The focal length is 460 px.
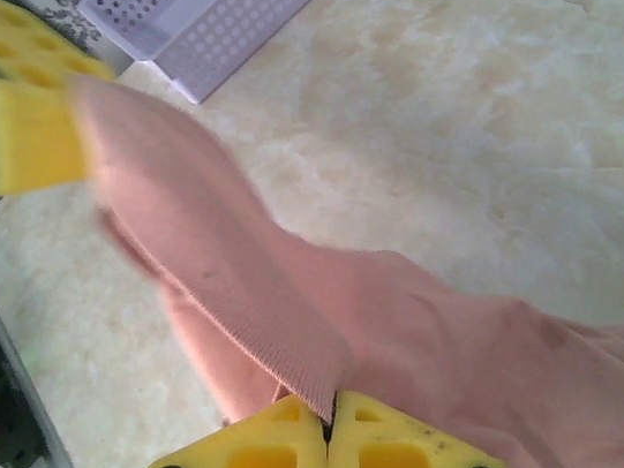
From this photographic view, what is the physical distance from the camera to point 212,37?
507mm

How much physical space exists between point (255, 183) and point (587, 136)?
0.29 meters

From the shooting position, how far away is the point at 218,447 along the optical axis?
69mm

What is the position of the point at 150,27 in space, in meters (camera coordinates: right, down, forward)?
(-0.237, -0.304, 0.677)

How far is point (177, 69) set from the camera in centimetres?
50.4

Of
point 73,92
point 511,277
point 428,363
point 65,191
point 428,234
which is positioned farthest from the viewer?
point 65,191

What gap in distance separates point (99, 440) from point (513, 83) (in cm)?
46.6

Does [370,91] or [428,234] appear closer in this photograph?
[428,234]

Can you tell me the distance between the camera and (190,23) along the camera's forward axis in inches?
18.98

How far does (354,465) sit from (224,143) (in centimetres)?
46.5

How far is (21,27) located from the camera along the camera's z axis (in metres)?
0.15

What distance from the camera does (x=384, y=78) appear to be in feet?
1.47

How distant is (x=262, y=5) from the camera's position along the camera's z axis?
521 mm

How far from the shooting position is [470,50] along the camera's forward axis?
16.57 inches

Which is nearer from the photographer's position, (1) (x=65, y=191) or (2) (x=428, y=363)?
(2) (x=428, y=363)

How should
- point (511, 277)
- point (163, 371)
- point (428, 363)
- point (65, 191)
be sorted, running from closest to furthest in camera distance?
point (428, 363)
point (511, 277)
point (163, 371)
point (65, 191)

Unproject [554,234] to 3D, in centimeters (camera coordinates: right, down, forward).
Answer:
(17.0, 0.0, 31.2)

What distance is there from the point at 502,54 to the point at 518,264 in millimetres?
206

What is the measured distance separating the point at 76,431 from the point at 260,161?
0.976 feet

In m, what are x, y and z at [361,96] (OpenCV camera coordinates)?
(0.049, -0.136, 0.449)

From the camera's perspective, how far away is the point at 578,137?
33.8cm

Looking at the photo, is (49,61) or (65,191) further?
(65,191)

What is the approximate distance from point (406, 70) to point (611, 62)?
0.17 meters
